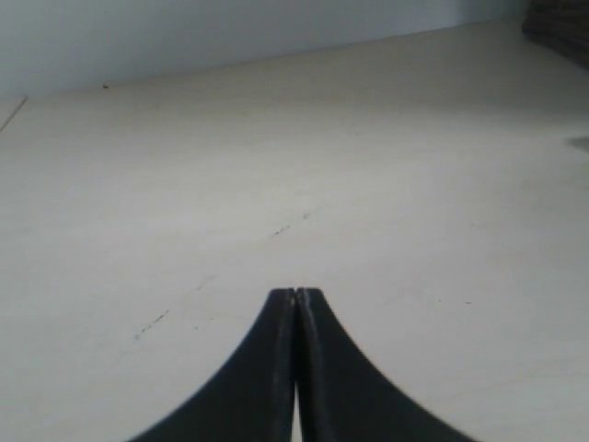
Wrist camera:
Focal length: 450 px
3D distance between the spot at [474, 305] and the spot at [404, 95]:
30.7 centimetres
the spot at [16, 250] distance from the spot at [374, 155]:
33.5 centimetres
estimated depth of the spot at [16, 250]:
39.6 centimetres
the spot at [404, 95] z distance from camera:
53.6 centimetres
